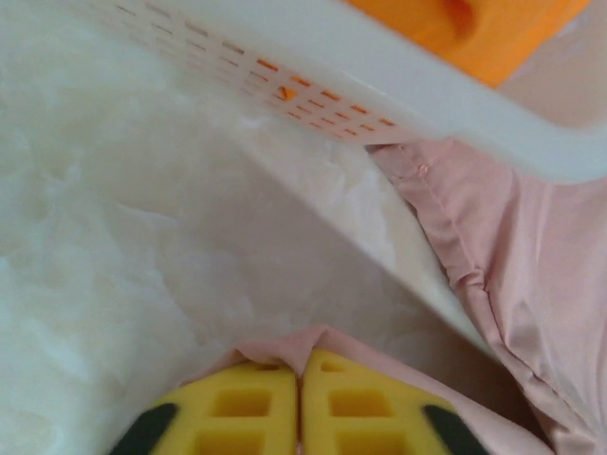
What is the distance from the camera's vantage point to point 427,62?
0.232ft

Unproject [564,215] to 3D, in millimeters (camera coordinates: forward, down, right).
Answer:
(241, -10, 174)

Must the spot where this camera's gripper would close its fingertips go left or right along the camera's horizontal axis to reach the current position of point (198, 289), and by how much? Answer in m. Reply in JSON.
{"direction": "left", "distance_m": 0.041}

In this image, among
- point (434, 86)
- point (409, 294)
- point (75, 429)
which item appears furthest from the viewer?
point (409, 294)

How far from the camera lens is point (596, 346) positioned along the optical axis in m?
0.24

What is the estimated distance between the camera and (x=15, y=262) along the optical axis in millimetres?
132

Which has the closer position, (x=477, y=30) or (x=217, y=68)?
(x=477, y=30)

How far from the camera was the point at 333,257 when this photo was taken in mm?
178

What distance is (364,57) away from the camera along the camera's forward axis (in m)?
0.07

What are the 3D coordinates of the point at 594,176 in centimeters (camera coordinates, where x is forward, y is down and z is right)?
(9.3, -1.4, 7.5)

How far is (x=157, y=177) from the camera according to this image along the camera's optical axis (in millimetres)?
153

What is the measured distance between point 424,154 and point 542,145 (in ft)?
0.38

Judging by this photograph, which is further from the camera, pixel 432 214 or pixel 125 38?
pixel 432 214

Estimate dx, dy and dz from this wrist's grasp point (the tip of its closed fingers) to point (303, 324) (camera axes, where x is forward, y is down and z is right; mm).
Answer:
(75, 8, 2)

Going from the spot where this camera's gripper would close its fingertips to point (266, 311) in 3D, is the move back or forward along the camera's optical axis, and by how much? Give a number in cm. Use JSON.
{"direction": "forward", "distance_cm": 6.9}

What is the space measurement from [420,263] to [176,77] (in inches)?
5.85

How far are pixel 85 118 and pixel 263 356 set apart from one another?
122 mm

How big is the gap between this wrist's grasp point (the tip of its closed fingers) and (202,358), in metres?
0.07

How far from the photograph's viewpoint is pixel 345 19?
0.07m

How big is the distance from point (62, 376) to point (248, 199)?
0.10 m

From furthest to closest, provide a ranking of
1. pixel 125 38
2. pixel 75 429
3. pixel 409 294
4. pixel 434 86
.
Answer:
1. pixel 409 294
2. pixel 125 38
3. pixel 75 429
4. pixel 434 86

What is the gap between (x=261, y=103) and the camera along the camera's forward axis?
166 mm

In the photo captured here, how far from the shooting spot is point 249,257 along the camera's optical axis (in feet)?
0.54

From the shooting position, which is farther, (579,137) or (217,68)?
(217,68)

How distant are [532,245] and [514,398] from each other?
0.297 feet

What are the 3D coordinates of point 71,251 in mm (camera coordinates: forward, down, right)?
(138, 8, -84)

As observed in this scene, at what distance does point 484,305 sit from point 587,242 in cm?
10.5
